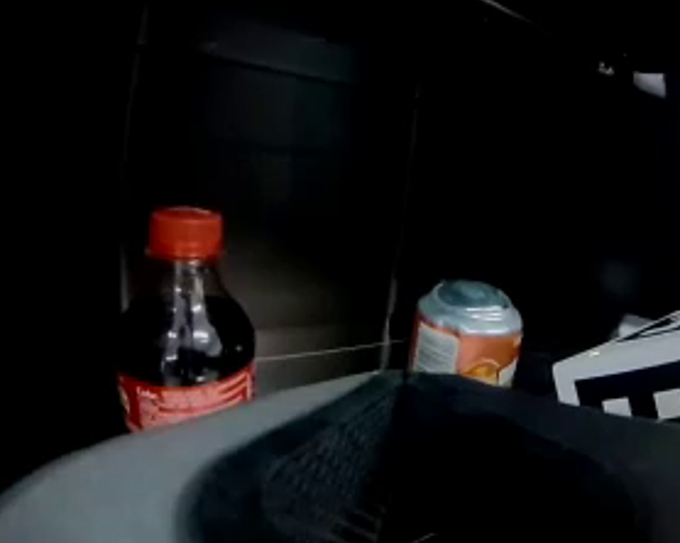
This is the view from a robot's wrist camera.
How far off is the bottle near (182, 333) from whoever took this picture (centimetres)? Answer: 14.8 centimetres
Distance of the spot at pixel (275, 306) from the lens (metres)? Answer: 0.384 metres
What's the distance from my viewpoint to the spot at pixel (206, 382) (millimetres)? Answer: 149 millimetres
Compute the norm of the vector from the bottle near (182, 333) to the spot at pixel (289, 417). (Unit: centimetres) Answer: 7.8 centimetres
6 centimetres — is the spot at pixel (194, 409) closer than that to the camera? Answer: no
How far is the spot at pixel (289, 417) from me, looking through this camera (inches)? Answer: 3.5 inches
